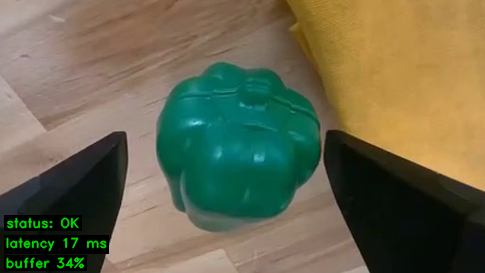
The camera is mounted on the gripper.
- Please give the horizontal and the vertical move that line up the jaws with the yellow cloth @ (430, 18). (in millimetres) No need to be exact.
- Approximately 57 mm to the right and 38 mm up.
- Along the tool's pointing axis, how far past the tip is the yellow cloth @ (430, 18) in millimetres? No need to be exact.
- Close to 6 mm.
